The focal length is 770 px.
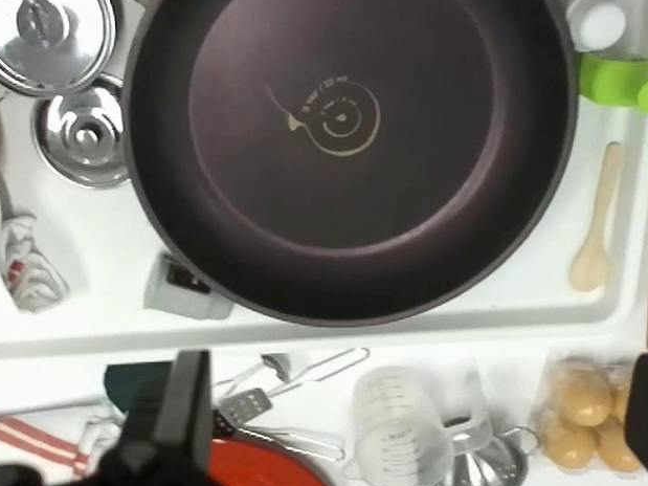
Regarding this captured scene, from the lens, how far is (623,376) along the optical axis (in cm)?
68.2

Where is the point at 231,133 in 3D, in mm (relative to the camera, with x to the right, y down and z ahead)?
(-71, -83, 585)

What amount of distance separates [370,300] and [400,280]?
0.097ft

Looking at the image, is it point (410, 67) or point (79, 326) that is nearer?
point (410, 67)

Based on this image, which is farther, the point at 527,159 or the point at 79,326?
the point at 79,326

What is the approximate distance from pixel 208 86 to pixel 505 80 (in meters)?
0.21

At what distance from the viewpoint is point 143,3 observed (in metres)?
0.51

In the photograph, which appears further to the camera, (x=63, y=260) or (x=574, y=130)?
(x=63, y=260)

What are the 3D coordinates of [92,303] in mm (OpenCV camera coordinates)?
(-199, 52, 646)

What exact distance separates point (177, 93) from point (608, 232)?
1.171ft

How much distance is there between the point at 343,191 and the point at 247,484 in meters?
0.31

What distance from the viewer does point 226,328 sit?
660 millimetres

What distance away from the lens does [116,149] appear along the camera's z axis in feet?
1.92

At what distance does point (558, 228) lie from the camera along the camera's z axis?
2.092ft

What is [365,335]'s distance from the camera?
664 mm

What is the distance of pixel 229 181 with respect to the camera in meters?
0.60

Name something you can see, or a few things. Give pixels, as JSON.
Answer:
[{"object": "tray", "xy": [272, 335]}]

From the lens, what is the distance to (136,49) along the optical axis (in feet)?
1.67
